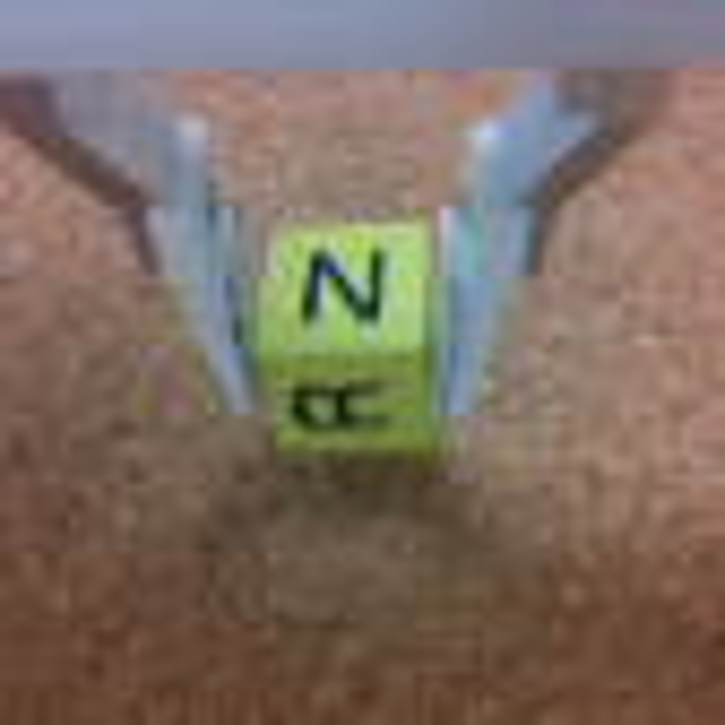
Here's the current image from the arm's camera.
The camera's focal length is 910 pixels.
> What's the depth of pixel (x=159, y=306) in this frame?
24.1 cm.
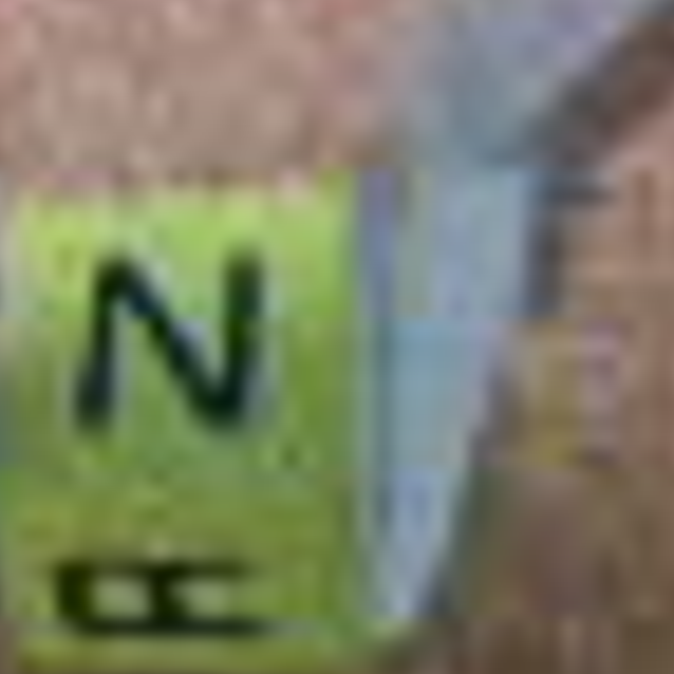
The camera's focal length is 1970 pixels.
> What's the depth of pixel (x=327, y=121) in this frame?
24.7 cm.
